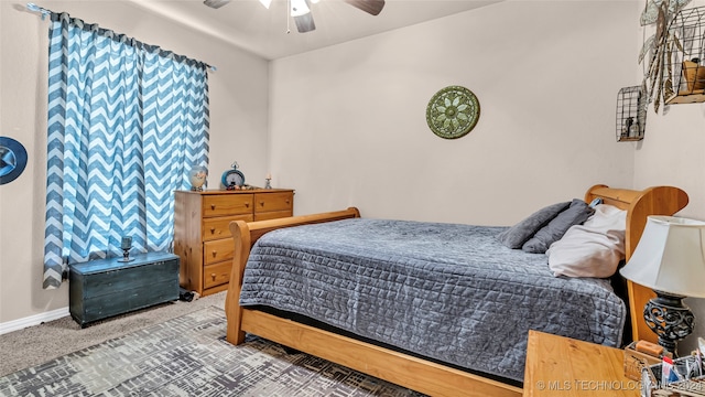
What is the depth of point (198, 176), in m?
3.270
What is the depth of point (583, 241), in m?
1.323
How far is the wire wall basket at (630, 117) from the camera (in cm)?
225.1
